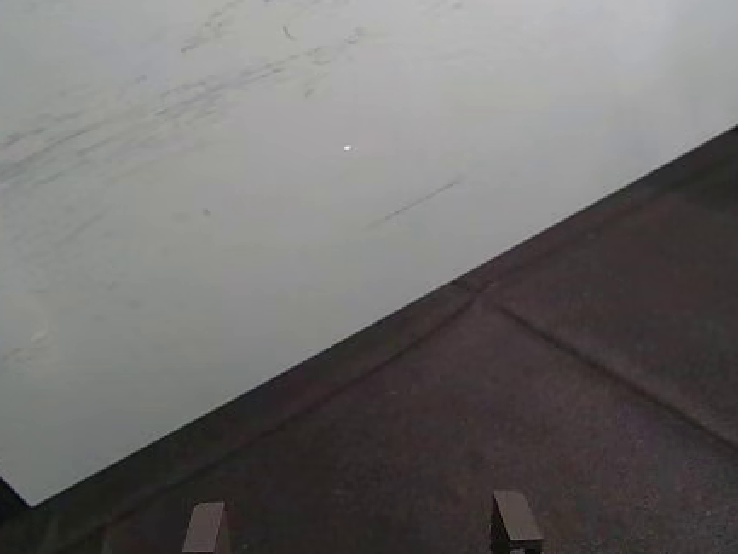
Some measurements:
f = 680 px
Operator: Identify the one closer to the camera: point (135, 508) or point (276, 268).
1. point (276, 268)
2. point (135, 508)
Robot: 2
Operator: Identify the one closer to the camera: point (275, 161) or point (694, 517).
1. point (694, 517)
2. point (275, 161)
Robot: 1
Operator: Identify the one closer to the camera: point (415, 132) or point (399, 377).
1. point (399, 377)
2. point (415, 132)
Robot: 1
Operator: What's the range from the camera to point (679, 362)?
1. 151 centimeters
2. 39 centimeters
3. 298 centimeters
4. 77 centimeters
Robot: 2
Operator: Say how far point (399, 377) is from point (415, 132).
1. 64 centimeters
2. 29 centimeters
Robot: 2
